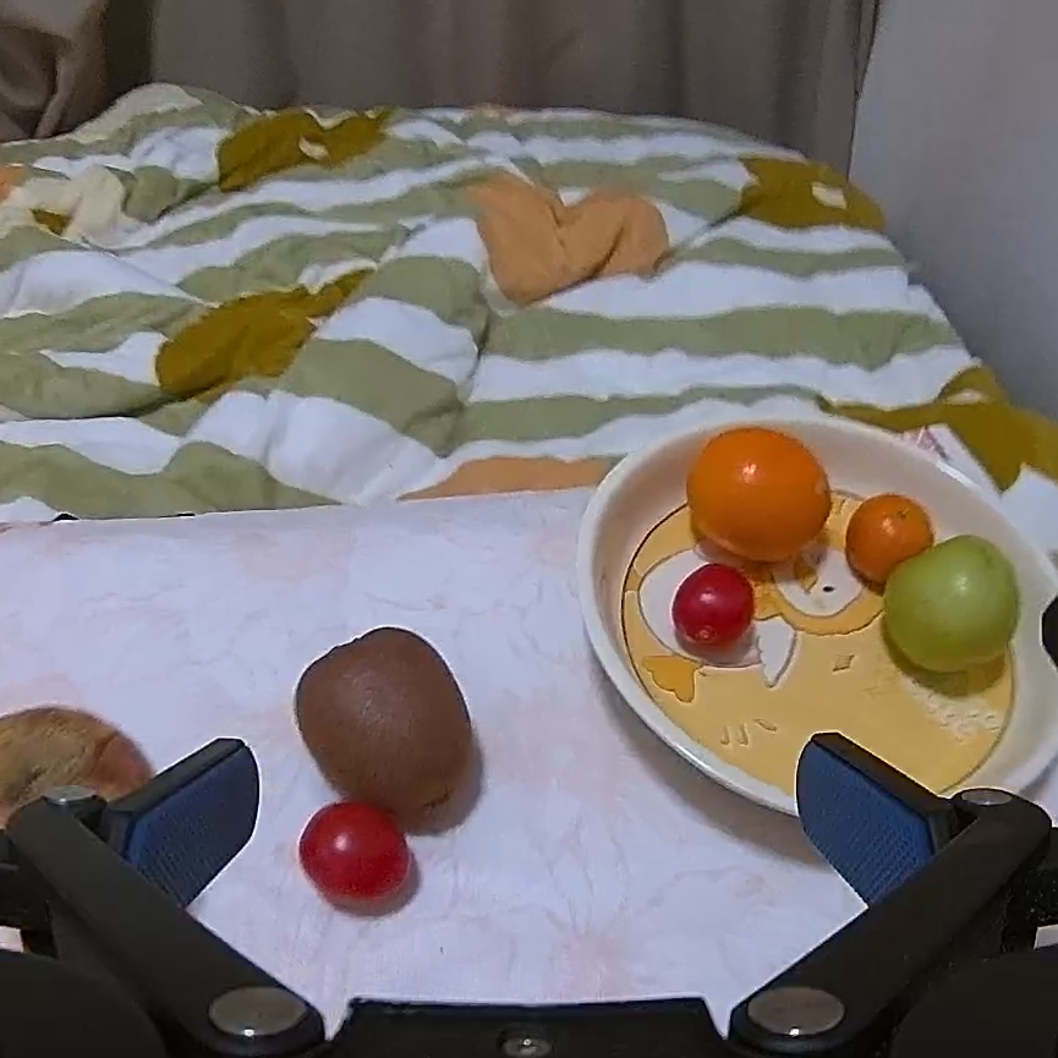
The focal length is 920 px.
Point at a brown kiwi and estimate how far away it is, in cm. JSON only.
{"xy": [383, 713], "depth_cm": 27.4}
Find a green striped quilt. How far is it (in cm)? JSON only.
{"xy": [193, 299], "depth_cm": 81.2}
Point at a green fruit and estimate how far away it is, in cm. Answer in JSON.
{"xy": [954, 597], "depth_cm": 30.4}
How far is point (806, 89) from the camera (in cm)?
128.4
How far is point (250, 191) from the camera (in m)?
0.998
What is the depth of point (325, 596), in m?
0.351
